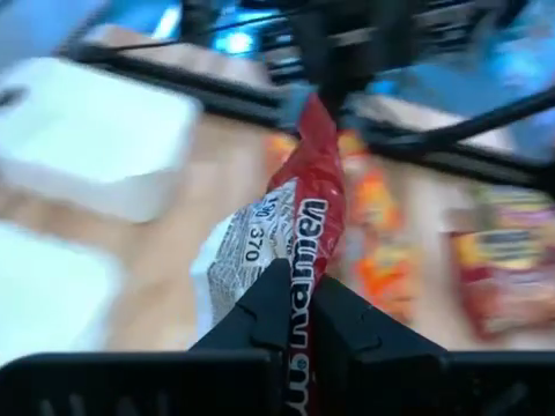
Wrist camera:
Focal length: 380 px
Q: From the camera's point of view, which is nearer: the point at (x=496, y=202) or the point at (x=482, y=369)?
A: the point at (x=482, y=369)
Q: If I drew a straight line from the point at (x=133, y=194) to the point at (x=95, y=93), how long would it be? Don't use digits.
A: one hundred forty millimetres
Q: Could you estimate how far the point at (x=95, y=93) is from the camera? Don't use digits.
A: four hundred three millimetres
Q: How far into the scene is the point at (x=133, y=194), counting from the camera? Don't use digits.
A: three hundred fifty-four millimetres
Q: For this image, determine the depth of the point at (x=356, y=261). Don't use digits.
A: three hundred ninety millimetres
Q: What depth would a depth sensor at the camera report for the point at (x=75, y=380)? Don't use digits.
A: thirty-four millimetres
